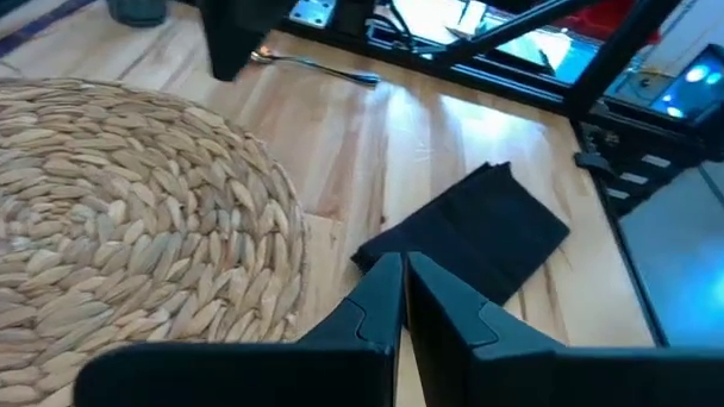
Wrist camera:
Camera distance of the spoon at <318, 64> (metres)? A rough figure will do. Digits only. 0.51
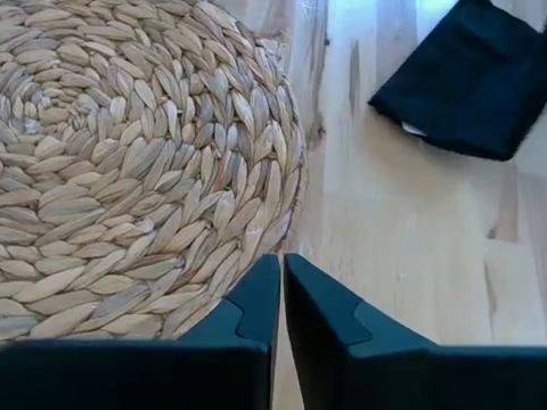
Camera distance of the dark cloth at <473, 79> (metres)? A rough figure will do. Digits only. 0.36
